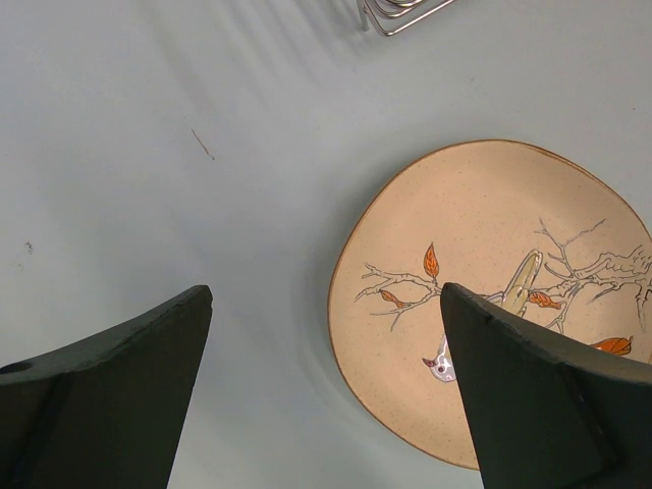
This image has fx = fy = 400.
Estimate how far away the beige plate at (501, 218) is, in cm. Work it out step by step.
Physical span ≈ 20.0 cm
Edges: (345, 378), (625, 203)
Span in the image = √((625 - 345)² + (378 - 203)²) = 330 px
Depth = focal length · physical span / span in the image = 400 · 20.0 / 330 = 24.2 cm
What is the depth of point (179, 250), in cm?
26.7
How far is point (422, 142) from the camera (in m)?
0.26
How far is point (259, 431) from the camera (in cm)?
27.1
